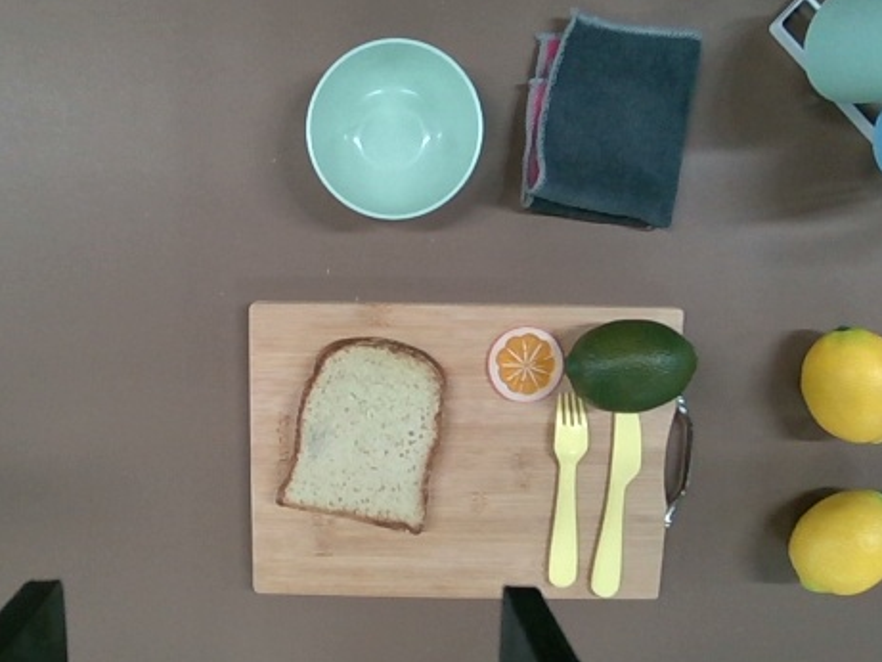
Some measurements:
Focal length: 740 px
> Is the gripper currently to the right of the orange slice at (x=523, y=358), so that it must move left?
Nope
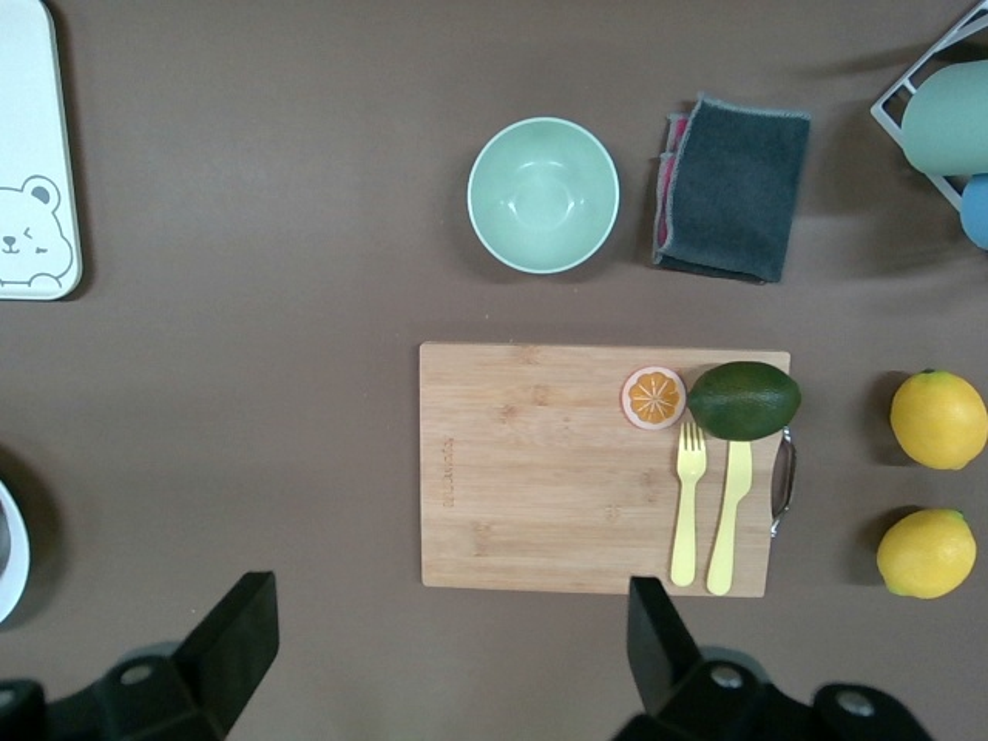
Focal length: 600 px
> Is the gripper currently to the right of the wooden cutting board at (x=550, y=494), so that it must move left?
Nope
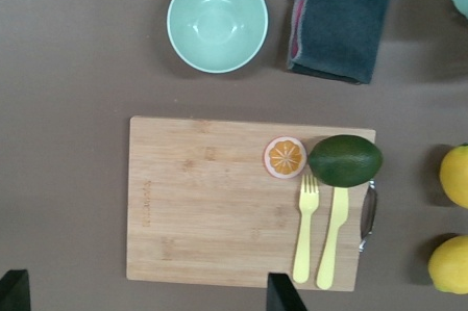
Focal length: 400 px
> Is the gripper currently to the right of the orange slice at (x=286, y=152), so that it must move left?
Nope
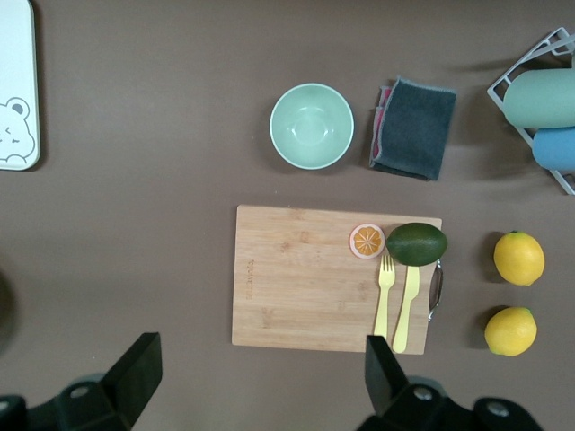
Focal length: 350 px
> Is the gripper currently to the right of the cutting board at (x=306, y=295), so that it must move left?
Nope
